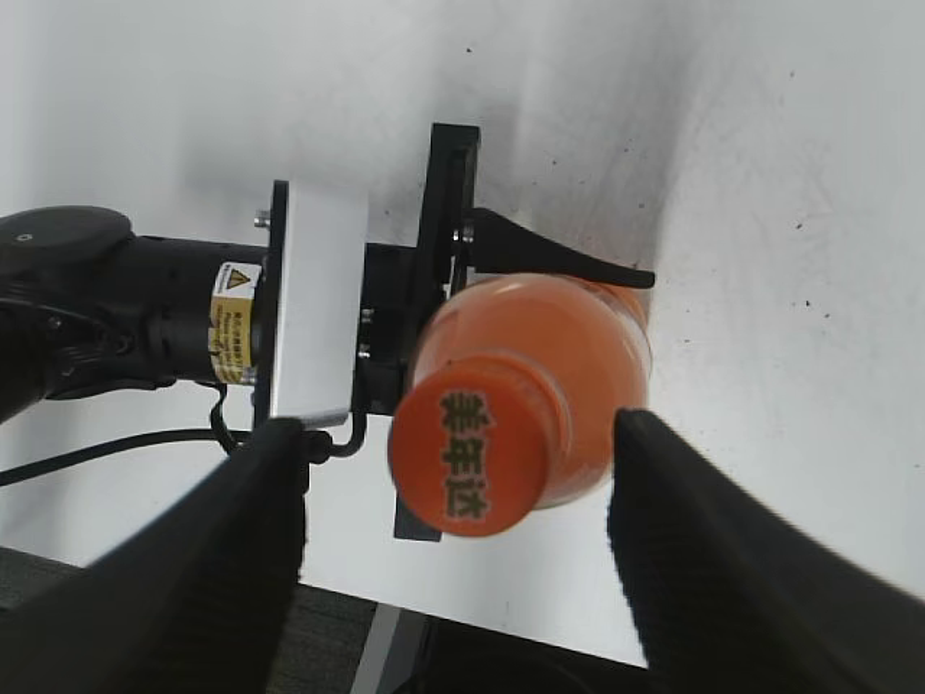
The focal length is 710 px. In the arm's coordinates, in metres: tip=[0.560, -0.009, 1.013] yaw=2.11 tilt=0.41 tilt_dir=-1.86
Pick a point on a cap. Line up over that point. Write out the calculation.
Cap: at (466, 447)
Going straight down, the gripper lands at: (459, 469)
Error right in the image ≈ 0.001 m
Error up in the image ≈ 0.004 m
Image right, in the arm's axes = (cos(yaw), sin(yaw)) = (cos(2.11), sin(2.11)) = (-0.513, 0.858)
Image up, in the arm's axes = (-sin(yaw), cos(yaw)) = (-0.858, -0.513)
Move = error right * image right + error up * image up = 0.001 * (-0.513, 0.858) + 0.004 * (-0.858, -0.513) = (-0.004, -0.001) m
New position = tip + move = (0.560, -0.009) + (-0.004, -0.001) = (0.556, -0.010) m
Distance to move = sqrt((-0.004)^2 + (-0.001)^2) = 0.004 m
Lined up to begin with (within 0.02 m)? 0.004 < 0.02, so yes
